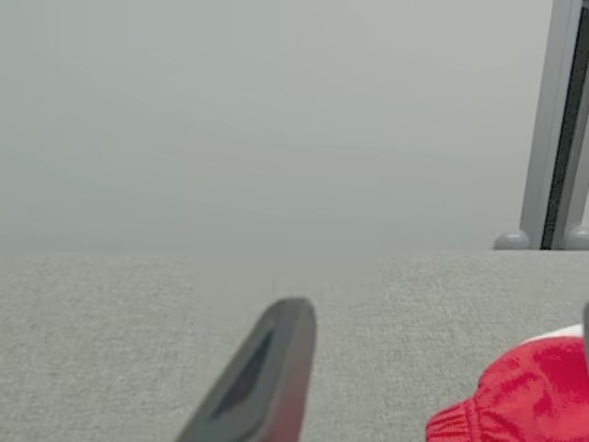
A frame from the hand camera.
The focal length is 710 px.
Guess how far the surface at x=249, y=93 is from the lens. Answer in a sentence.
The camera's distance to the surface at x=249, y=93 comes out to 75.5 cm.
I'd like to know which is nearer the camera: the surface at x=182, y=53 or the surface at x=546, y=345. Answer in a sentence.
Out of the surface at x=182, y=53 and the surface at x=546, y=345, closest to the camera is the surface at x=546, y=345.
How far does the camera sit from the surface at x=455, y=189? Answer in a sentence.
The surface at x=455, y=189 has a depth from the camera of 78.1 cm.
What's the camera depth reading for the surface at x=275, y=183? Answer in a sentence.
From where the picture was taken, the surface at x=275, y=183 is about 79.2 cm away.
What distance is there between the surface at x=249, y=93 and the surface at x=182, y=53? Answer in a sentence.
Going straight from the surface at x=249, y=93 to the surface at x=182, y=53 covers 7.0 cm.
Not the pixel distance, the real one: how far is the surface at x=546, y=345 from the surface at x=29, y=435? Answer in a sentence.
As the crow flies, the surface at x=546, y=345 to the surface at x=29, y=435 is 20.2 cm.
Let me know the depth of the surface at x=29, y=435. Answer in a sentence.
Looking through the camera, the surface at x=29, y=435 is about 29.5 cm away.
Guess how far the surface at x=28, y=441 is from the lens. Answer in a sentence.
The camera sees the surface at x=28, y=441 at a depth of 29.2 cm.
